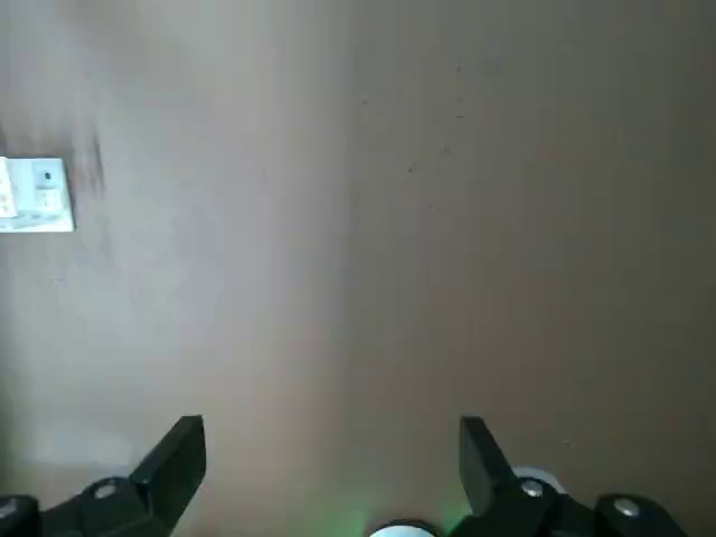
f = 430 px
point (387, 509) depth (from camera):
69.2 cm
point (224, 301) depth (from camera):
62.6 cm
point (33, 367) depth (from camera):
66.7 cm
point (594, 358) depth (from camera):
62.0 cm
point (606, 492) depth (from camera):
66.8 cm
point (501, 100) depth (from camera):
54.6 cm
